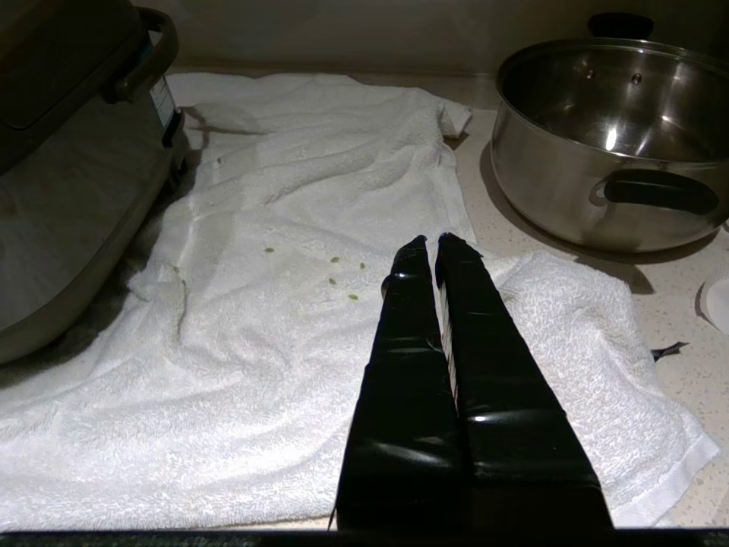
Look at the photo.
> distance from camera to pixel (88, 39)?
approximately 14 inches
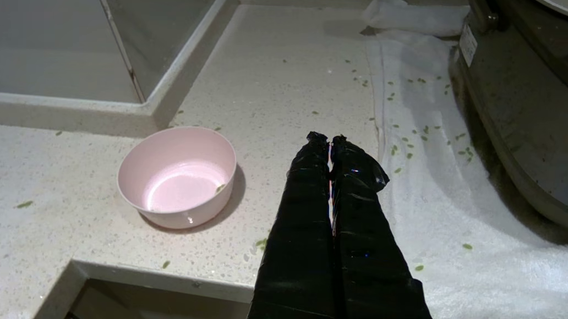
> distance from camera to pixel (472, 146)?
approximately 17 inches
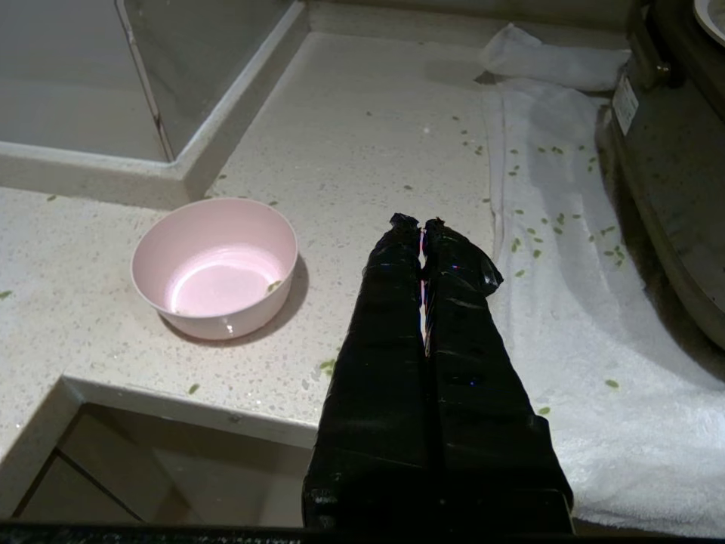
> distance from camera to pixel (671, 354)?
approximately 15 inches
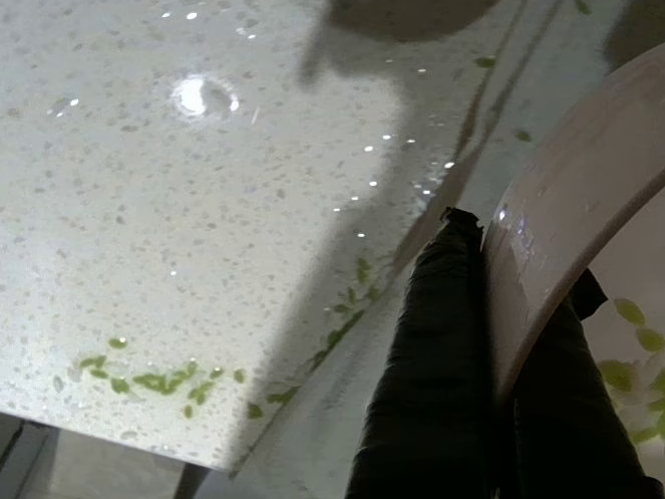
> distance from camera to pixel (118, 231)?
approximately 13 inches
